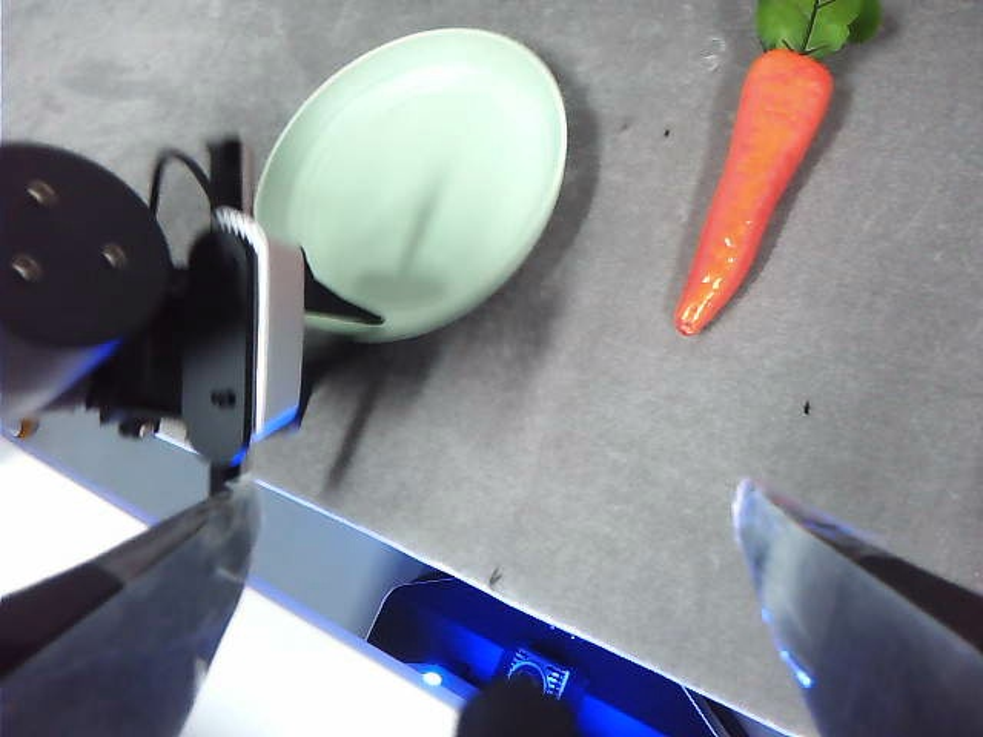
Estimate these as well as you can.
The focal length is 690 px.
**Question:** To measure how far the carrot @ x=753, y=185 is from the gripper, holding the tape's zero end at the carrot @ x=753, y=185, which way would the tape run as seen from the camera, left or right?
**Answer:** left

**Question:** Turning the photo upside down by spinning it 180 degrees, on which side would the carrot @ x=753, y=185 appear, left or right?
**Answer:** left

